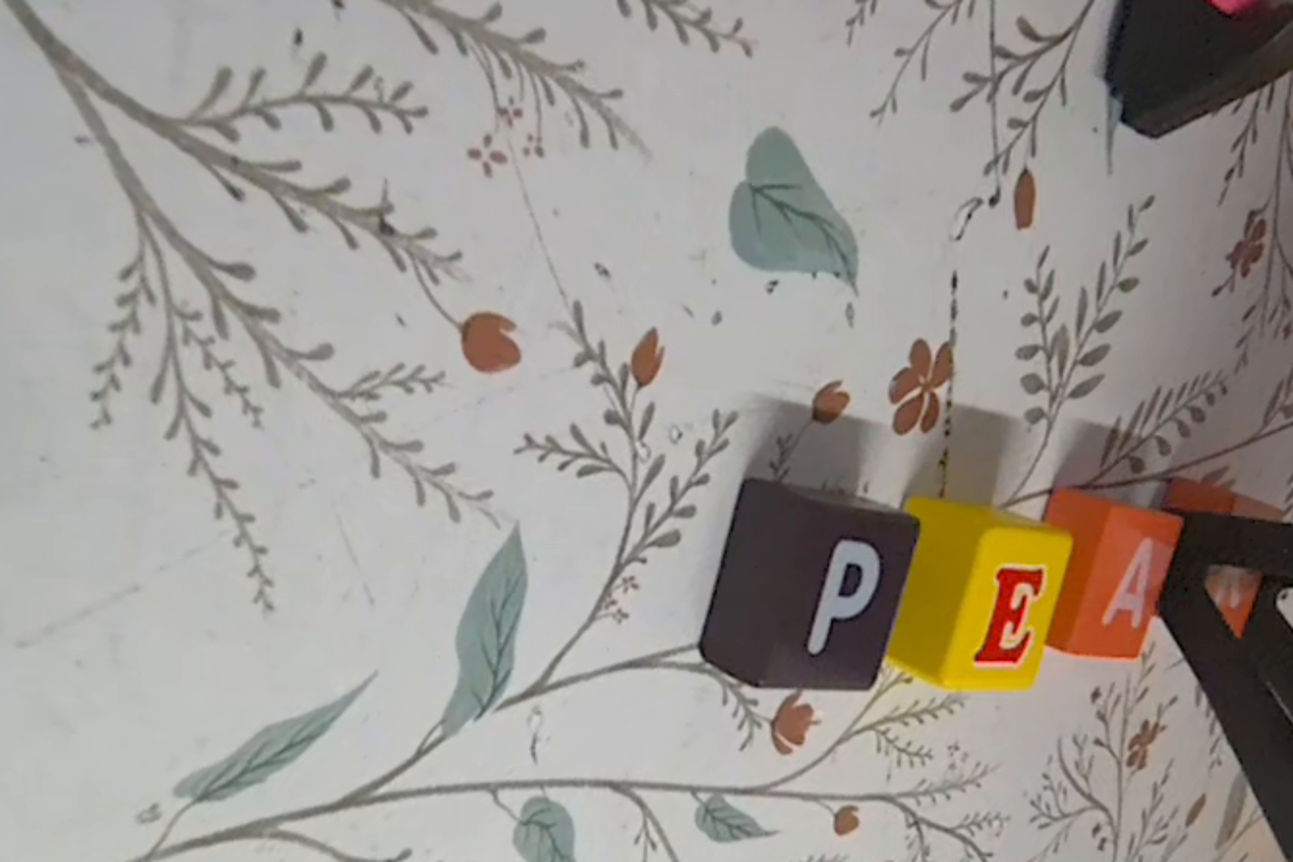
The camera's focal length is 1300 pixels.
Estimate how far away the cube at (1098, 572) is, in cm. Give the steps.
True size ~ 2.9 cm
Edges: (1078, 656), (1116, 503)
Size in the image = sqrt((1116 - 1078)**2 + (656 - 503)**2) = 158 px
Distance from the camera = focal length * true size / size in the image = 1300 * 2.9 / 158 = 23.9 cm
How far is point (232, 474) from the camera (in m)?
0.155
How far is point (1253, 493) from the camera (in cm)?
31.2
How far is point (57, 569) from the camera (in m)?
0.146
